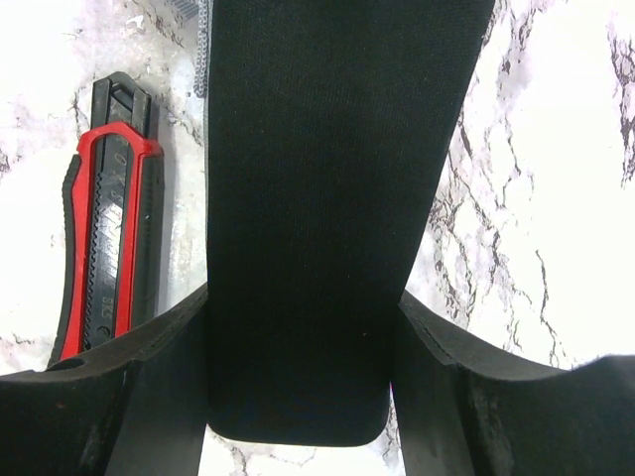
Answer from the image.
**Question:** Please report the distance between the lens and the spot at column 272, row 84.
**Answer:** roughly 3.6 inches

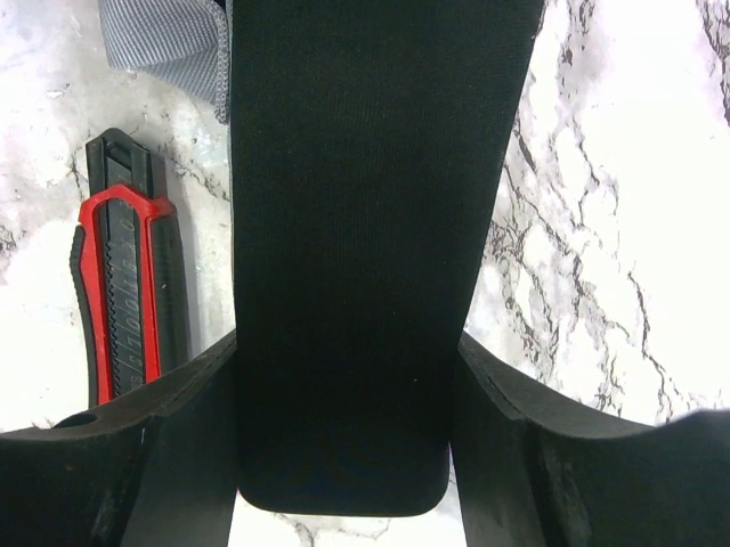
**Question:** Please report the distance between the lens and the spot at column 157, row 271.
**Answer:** roughly 5.7 inches

